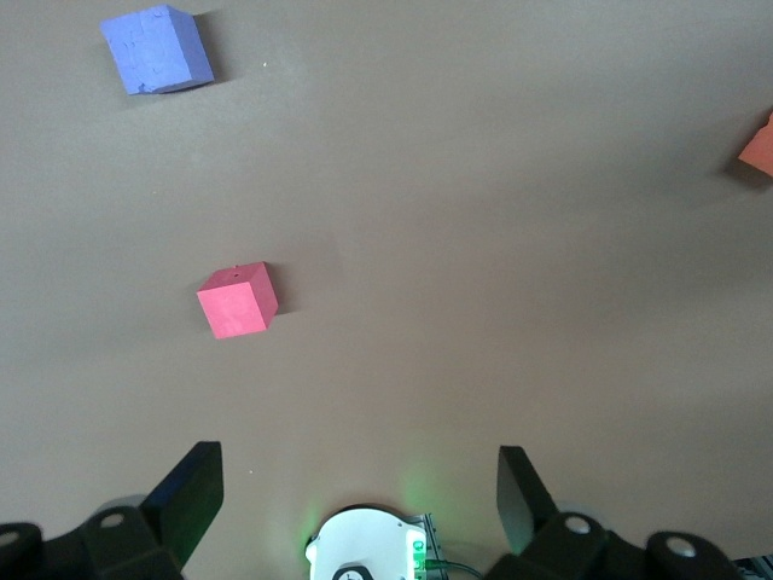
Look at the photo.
Query: what is distance of the purple-blue cube at 157,47 to the camera
Answer in a sentence.
Result: The estimated depth of the purple-blue cube at 157,47 from the camera is 0.400 m.
Query: Not the length, the width: how wide is the pinkish-red cube at 237,296? Answer in a sentence.
Result: Width-wise, the pinkish-red cube at 237,296 comes in at 0.076 m.
Query: How far back from the lens is the pinkish-red cube at 237,296? Answer in a sentence.
Result: From the viewpoint of this photo, the pinkish-red cube at 237,296 is 0.495 m away.
